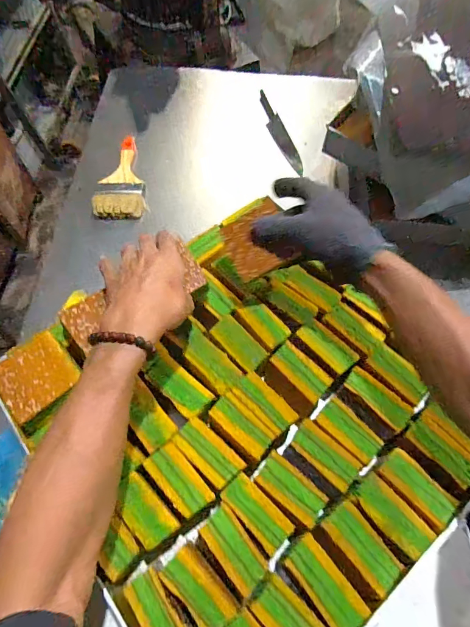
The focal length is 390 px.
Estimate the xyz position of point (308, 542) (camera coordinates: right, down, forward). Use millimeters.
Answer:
(69, 215, 366)

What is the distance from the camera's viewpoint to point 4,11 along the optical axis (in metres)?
1.383

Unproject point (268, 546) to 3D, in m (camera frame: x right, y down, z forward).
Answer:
(0.031, 0.220, 0.367)

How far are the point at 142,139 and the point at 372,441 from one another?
0.895 m

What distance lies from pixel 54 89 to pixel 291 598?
1.982 m

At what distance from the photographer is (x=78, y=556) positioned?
10.72 inches

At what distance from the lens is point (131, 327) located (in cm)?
33.2

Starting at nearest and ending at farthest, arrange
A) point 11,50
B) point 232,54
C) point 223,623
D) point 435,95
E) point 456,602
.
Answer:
point 223,623 < point 456,602 < point 435,95 < point 232,54 < point 11,50

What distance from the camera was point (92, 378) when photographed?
1.016 ft

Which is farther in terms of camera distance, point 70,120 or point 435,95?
point 70,120

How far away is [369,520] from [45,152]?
187.5 cm

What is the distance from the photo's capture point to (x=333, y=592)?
34.8cm

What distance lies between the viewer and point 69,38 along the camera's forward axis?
1.639 m

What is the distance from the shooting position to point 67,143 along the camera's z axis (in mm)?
1772

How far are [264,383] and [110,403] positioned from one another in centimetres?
18.4

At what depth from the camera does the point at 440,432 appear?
40.5 cm

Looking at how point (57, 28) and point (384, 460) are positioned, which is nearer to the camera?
point (384, 460)

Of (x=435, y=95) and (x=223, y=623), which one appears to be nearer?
(x=223, y=623)

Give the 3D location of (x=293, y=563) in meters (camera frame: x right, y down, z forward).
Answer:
(0.054, 0.232, 0.360)

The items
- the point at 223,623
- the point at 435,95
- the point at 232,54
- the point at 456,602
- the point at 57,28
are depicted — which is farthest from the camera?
the point at 57,28

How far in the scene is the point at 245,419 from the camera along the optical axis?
1.377 ft

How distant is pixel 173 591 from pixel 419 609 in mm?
249

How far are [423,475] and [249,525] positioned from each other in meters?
0.181
